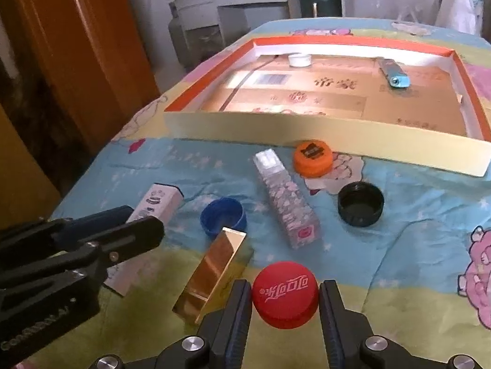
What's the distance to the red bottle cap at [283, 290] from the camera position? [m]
I'd say 0.121 meters.
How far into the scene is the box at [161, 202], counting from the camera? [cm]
16.9 centimeters.
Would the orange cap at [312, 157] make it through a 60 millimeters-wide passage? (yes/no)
Yes
